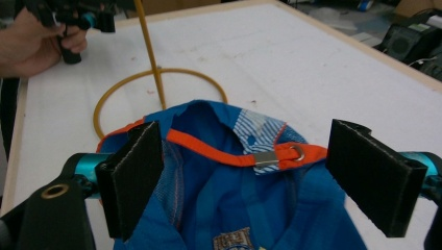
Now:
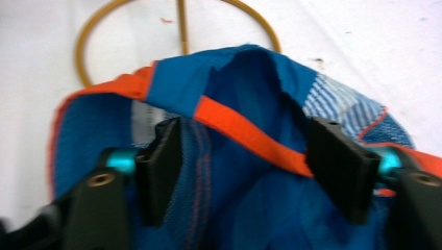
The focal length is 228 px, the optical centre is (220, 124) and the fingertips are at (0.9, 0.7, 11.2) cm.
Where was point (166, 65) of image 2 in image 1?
[151, 117]
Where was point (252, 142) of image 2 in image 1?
[206, 153]
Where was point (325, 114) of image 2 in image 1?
[248, 131]
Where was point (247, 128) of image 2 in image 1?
[200, 145]
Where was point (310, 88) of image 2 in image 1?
[237, 118]
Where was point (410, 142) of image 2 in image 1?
[305, 140]
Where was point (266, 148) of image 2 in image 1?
[213, 154]
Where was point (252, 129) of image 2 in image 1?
[203, 145]
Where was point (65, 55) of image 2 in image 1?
[86, 123]
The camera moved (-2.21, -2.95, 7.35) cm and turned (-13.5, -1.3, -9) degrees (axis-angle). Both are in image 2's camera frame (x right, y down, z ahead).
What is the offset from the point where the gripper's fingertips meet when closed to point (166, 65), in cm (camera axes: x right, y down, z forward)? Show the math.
Match in image 1: (151, 117)
Lens distortion: small
Corrected for the turn = (151, 117) rotated by (13.5, 1.3, 9) degrees = (160, 51)
Disparity in y = 51 - 65 = -14 px
Pixels from centre = 51 - 124 = -73 px
Depth = (focal length * move down - pixels from centre * move ahead) / disparity = (228 * (-2.95) - (-73) * 7.35) / (-14) = (-672.6 - (-536.55)) / (-14) = -136.05 / (-14) = 9.7 cm
Right of the camera = (x - centre x) * depth / focal length = (166 - 220) * 9.7 / 228 = -2.3 cm
Down from the camera = (y - centre y) * depth / focal length = (65 - 124) * 9.7 / 228 = -2.5 cm
Offset = (right, down, depth) - fingertips = (-2.3, -2.5, 9.7) - (0.9, 0.7, 11.2) = (-3.2, -3.2, -1.5) cm
If I closed now, would that point be between the fingertips? no
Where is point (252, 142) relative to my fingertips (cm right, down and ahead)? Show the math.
Match in image 1: (206, 153)
Lens distortion: small
Corrected for the turn = (206, 153) rotated by (13.5, 1.3, 9) degrees = (211, 97)
Disparity in y = 97 - 142 = -45 px
Pixels from centre = 97 - 124 = -27 px
Depth = (focal length * move down - pixels from centre * move ahead) / disparity = (228 * (-2.95) - (-27) * 7.35) / (-45) = (-672.6 - (-198.45)) / (-45) = -474.15 / (-45) = 10.5 cm
Right of the camera = (x - centre x) * depth / focal length = (252 - 220) * 10.5 / 228 = 1.5 cm
Down from the camera = (y - centre y) * depth / focal length = (142 - 124) * 10.5 / 228 = 0.8 cm
Offset = (right, down, depth) - fingertips = (1.5, 0.8, 10.5) - (0.9, 0.7, 11.2) = (0.6, 0.1, -0.7) cm
If I closed now, would that point be between the fingertips? yes
